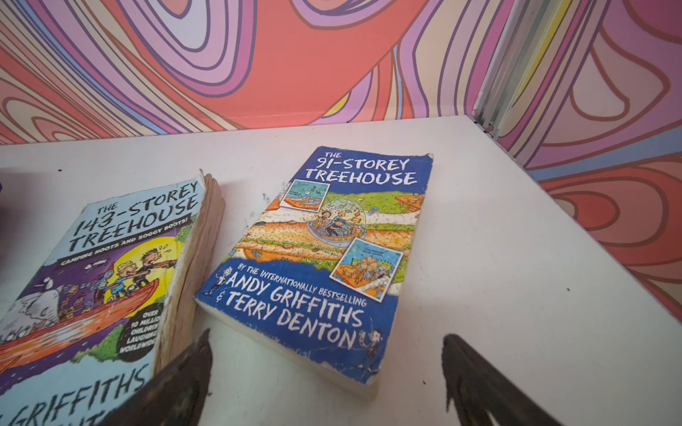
Q: From this vantage point, how far off is the grey book located at x=110, y=276? I need it in mm. Digits only.
A: 180
Q: Estimate the camera's range to the blue book located at x=324, y=258. I need it in mm. Digits only.
A: 179
Q: What's the camera's distance to the spot at pixel x=265, y=124? I need it in mm. Digits only.
A: 411
Q: how far apart the spot at pixel x=69, y=45 and the blue book located at x=324, y=258
I need it in mm. Digits only.
A: 457
Q: Using depth, how far is the spot at pixel x=335, y=86 from the grey book located at x=110, y=276? I need it in mm. Digits only.
A: 354
Q: What distance separates the spot at pixel x=69, y=45 from the camera? I need it in mm. Digits only.
A: 327
Q: Camera distance of the spot at pixel x=348, y=39? I need it in mm. Digits only.
A: 344
